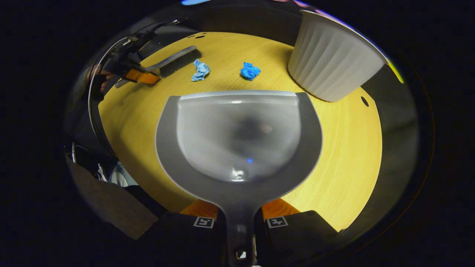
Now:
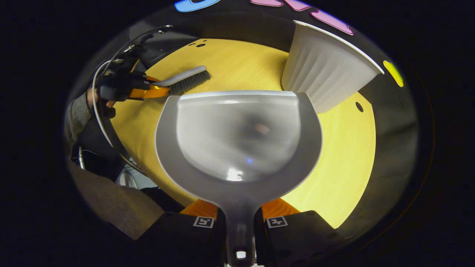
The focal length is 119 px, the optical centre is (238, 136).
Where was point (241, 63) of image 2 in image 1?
[242, 53]
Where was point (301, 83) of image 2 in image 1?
[310, 71]
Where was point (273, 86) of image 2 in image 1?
[279, 74]
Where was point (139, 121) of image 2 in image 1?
[128, 111]
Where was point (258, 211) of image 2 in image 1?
on the gripper
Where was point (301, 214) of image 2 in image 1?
on the gripper
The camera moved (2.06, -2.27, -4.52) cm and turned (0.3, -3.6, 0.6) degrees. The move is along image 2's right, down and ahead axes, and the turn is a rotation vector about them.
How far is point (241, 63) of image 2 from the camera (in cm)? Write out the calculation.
In image 1: (242, 53)
Lens distortion: too large to triangulate
Estimated depth ≈ 35.8 cm
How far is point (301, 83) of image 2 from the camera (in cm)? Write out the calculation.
In image 1: (310, 71)
Lens distortion: too large to triangulate
Estimated depth ≈ 21.8 cm
